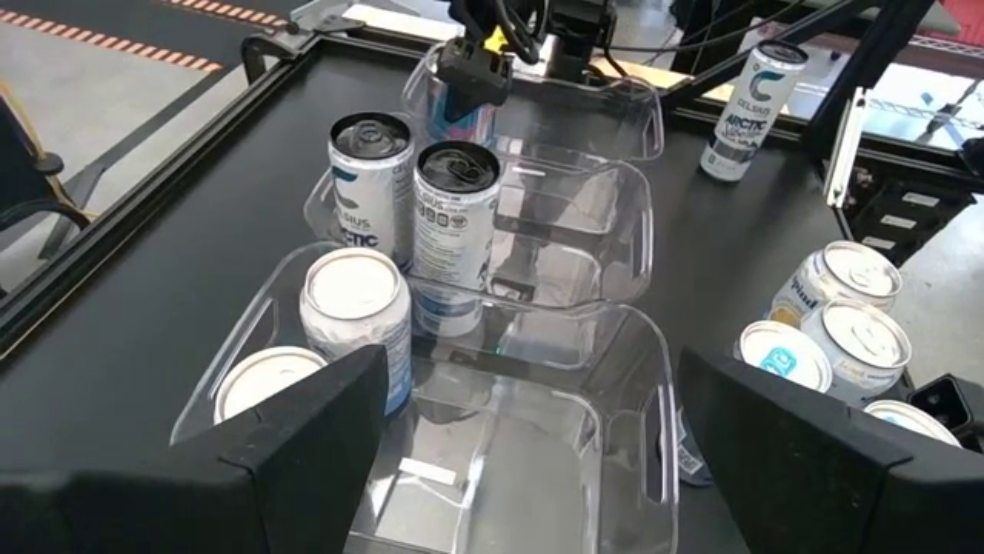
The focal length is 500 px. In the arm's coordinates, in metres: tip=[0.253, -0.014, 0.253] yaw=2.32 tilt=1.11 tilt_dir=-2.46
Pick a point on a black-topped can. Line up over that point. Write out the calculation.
Black-topped can: at (458, 168)
Where the gripper would land: below the picture
Gap right in the picture ≈ -0.023 m
Gap up in the picture ≈ 0.209 m
Picture right, in the arm's axes = (cos(yaw), sin(yaw)) = (cos(2.32), sin(2.32)) = (-0.681, 0.732)
Picture up, in the arm's axes = (-sin(yaw), cos(yaw)) = (-0.732, -0.681)
Move = gap right · picture right + gap up · picture up = -0.023 · (-0.681, 0.732) + 0.209 · (-0.732, -0.681) = (-0.137, -0.159) m
Target = tip + move = (0.253, -0.014) + (-0.137, -0.159) = (0.116, -0.173) m
Distance to move = √((-0.137)² + (-0.159)²) = 0.210 m
Lined up before the move (within 0.02 m)? 0.210 ≥ 0.02, so no
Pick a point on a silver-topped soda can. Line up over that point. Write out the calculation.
Silver-topped soda can: at (357, 293)
Where the gripper would land: below the picture
Gap right in the picture ≈ -0.075 m
Gap up in the picture ≈ 0.132 m
Picture right, in the arm's axes = (cos(yaw), sin(yaw)) = (cos(2.32), sin(2.32)) = (-0.681, 0.732)
Picture up, in the arm's axes = (-sin(yaw), cos(yaw)) = (-0.732, -0.681)
Move = gap right · picture right + gap up · picture up = -0.075 · (-0.681, 0.732) + 0.132 · (-0.732, -0.681) = (-0.046, -0.145) m
Target = tip + move = (0.253, -0.014) + (-0.046, -0.145) = (0.207, -0.159) m
Distance to move = √((-0.046)² + (-0.145)²) = 0.152 m
Lined up before the move (within 0.02 m)? 0.152 ≥ 0.02, so no
